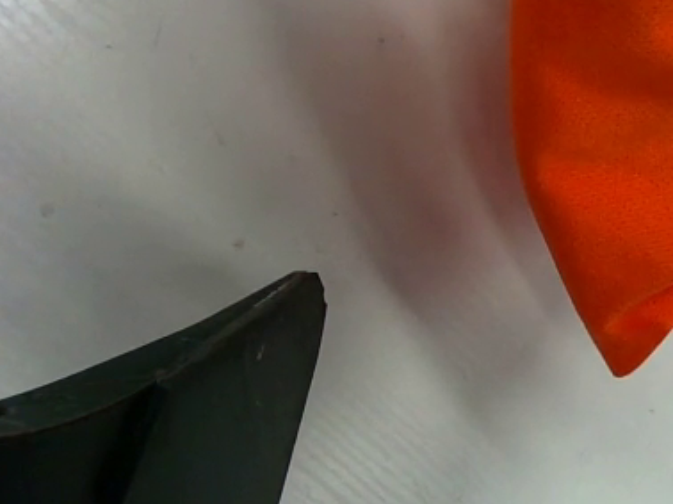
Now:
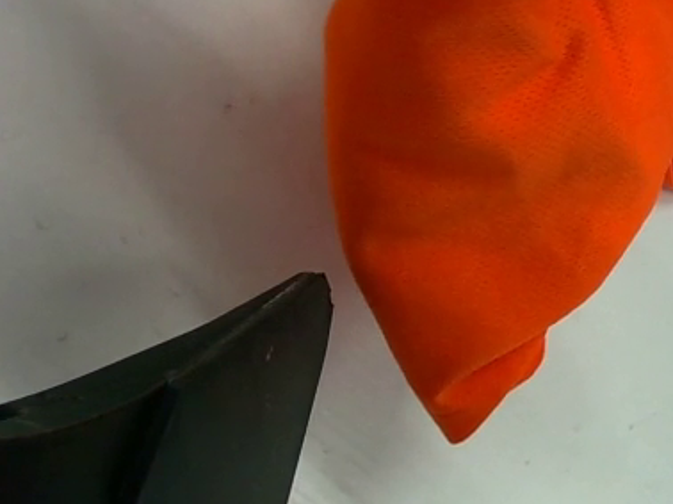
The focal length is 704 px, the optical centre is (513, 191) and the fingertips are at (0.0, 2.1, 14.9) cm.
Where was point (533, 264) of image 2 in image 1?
out of view
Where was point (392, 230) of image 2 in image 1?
[570, 151]
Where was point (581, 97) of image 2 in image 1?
out of view
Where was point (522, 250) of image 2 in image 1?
out of view
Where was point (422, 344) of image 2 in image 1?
[593, 271]
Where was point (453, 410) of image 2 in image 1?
[620, 341]
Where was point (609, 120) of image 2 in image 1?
out of view
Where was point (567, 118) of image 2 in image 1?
out of view
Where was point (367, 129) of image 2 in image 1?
[553, 44]
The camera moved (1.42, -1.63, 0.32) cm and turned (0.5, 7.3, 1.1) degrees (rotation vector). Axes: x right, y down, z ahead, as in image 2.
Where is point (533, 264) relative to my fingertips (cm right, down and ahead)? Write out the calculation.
Match in image 1: out of view, so can't triangulate
Estimated depth ≈ 14.6 cm
Right of the camera = (x - centre x) * depth / focal length = (533 - 513) * 14.6 / 704 = 0.4 cm
Down from the camera = (y - centre y) * depth / focal length = (264 - 191) * 14.6 / 704 = 1.5 cm
From the fingertips = (right, down, depth) - fingertips = (0.4, 1.5, 14.6) - (0.0, 2.1, 14.9) = (0.4, -0.6, -0.3) cm
Between the fingers? yes
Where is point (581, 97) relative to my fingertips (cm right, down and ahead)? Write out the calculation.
Match in image 1: out of view, so can't triangulate
Estimated depth ≈ 13.6 cm
Right of the camera = (x - centre x) * depth / focal length = (581 - 513) * 13.6 / 704 = 1.3 cm
Down from the camera = (y - centre y) * depth / focal length = (97 - 191) * 13.6 / 704 = -1.8 cm
From the fingertips = (right, down, depth) - fingertips = (1.3, -1.8, 13.6) - (0.0, 2.1, 14.9) = (1.3, -3.9, -1.3) cm
Between the fingers? no
